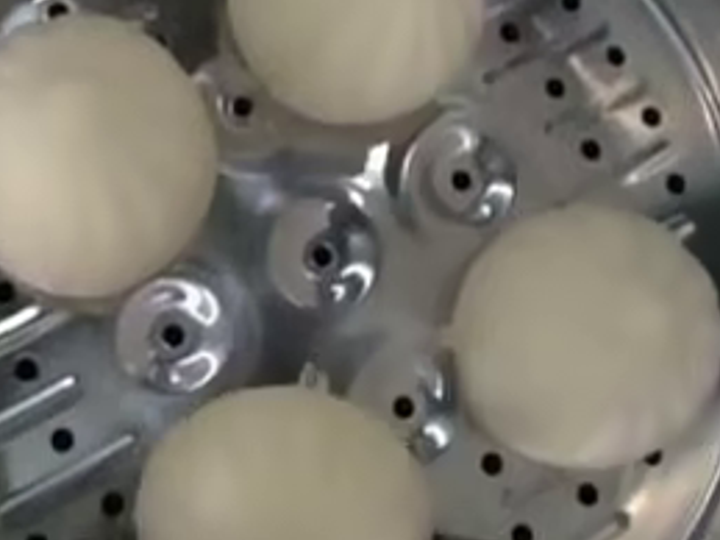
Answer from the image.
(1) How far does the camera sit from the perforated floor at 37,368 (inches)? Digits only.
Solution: 10.0
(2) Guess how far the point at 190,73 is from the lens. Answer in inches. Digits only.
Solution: 11.1
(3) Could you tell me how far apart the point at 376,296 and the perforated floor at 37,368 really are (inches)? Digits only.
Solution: 4.1
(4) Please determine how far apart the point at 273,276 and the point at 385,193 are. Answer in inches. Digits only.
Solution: 1.7
